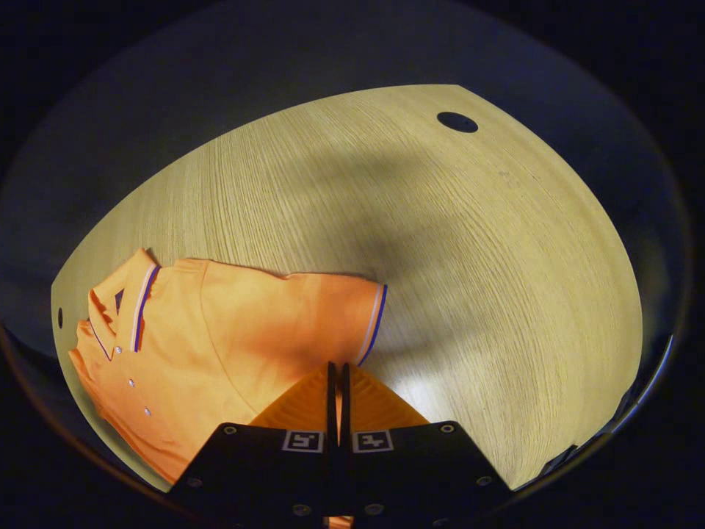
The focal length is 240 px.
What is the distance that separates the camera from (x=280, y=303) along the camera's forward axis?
170 mm

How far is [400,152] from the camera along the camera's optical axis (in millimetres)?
225

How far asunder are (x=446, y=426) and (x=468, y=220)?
0.606 feet

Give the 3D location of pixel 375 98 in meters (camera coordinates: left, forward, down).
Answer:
(-0.042, 0.274, -0.289)

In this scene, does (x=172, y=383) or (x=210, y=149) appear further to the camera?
(x=210, y=149)

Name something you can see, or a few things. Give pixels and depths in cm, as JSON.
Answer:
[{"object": "orange polo shirt", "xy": [208, 345], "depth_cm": 16.2}]

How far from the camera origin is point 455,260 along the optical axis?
0.592 ft

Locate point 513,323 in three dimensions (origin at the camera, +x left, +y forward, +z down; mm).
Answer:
(-135, 156, 54)

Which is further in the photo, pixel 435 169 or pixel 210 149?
pixel 210 149

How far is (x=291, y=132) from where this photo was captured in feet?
0.82

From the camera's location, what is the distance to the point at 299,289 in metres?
0.17

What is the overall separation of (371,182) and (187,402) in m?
0.30

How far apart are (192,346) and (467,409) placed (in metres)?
0.24

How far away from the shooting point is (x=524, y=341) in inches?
5.87

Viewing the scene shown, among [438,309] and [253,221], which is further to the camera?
[253,221]

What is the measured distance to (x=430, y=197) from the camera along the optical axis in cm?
20.3

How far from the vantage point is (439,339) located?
0.524 ft

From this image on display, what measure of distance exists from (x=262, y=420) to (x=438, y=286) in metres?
0.16
